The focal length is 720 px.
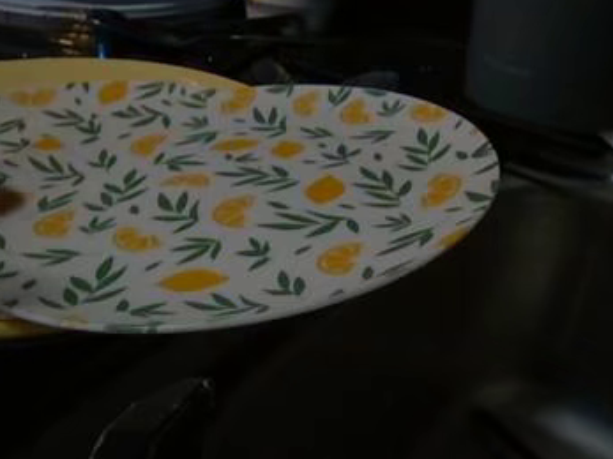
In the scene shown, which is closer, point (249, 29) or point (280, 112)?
point (280, 112)

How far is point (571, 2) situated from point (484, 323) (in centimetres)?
19.5

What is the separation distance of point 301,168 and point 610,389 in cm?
27.8

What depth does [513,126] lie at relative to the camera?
0.455 m

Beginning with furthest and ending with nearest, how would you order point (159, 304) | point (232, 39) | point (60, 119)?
point (232, 39) > point (60, 119) > point (159, 304)

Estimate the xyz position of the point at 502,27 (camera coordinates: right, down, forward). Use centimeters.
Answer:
(11.9, -12.2, 43.7)

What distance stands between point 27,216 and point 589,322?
33.1 cm

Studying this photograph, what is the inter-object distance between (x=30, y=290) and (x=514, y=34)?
1.070ft

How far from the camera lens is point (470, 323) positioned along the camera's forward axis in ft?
1.419

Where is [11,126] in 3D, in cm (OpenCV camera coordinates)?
(-12.6, -4.4, 32.4)

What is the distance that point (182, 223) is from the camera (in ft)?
0.859

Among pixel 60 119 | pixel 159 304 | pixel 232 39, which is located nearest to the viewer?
pixel 159 304

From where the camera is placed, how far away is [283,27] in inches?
21.43

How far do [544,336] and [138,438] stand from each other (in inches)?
16.11

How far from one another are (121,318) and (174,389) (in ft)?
0.353

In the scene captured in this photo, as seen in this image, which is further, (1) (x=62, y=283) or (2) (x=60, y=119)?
(2) (x=60, y=119)

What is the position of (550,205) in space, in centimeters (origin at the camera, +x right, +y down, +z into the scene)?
(14.9, -1.5, 43.1)

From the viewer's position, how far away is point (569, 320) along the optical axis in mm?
441

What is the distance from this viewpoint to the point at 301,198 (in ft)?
0.888

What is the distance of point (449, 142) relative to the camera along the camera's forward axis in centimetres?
28.0

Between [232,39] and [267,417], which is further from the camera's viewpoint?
[232,39]

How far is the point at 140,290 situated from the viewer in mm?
223

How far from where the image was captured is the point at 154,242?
25.0 centimetres
